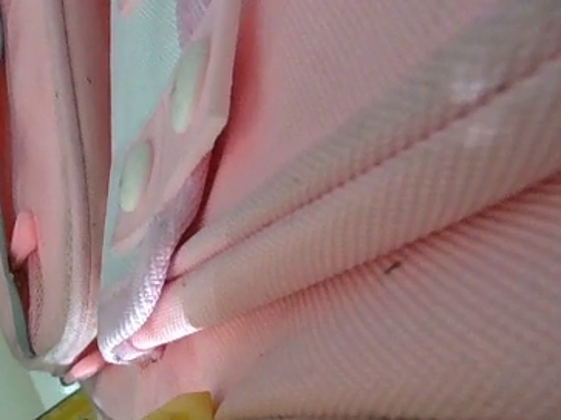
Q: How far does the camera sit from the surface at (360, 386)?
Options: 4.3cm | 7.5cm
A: 7.5cm
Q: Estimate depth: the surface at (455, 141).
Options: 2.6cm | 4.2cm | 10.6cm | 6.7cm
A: 6.7cm
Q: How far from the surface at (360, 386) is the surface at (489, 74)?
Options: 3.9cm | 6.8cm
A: 3.9cm
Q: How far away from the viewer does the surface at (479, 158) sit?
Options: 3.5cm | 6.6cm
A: 6.6cm
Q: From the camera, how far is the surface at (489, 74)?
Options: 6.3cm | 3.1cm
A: 6.3cm
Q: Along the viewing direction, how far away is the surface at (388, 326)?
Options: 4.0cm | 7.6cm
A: 7.6cm
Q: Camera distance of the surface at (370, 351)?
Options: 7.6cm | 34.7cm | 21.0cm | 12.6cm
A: 7.6cm
